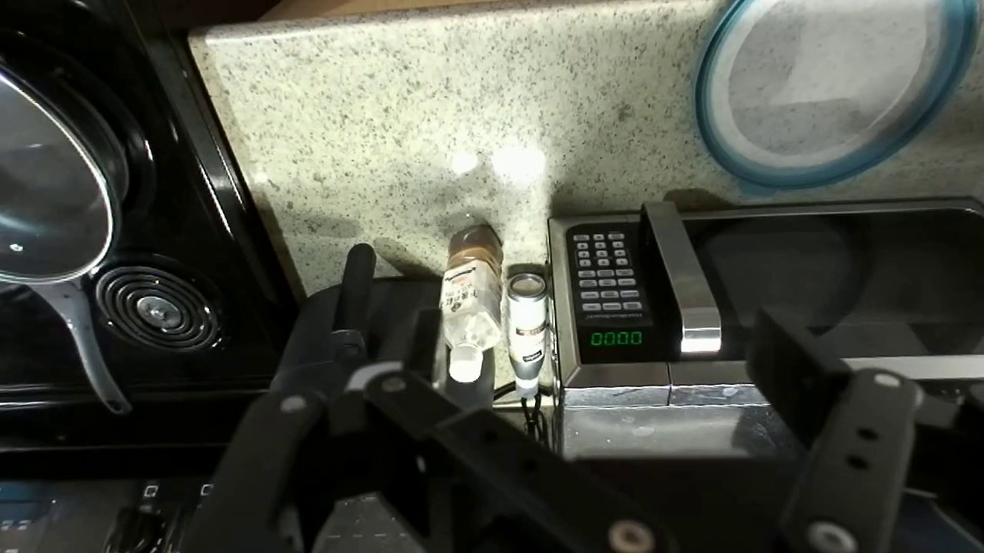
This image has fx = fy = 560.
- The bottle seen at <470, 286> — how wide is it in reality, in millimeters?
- About 64mm
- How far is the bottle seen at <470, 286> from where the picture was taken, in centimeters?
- About 60.4cm
